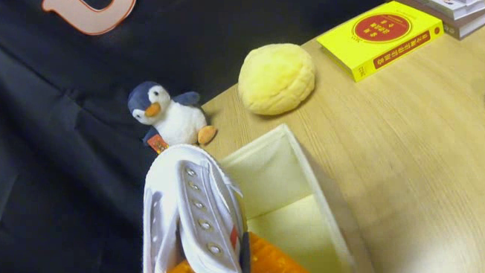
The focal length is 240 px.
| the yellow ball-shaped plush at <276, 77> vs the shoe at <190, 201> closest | The shoe |
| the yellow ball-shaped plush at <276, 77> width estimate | 14.3 centimeters |
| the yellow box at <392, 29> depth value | 38.7 centimeters |
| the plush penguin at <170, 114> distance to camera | 54.0 centimeters |
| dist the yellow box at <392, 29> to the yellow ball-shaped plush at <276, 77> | 29.0 centimeters |
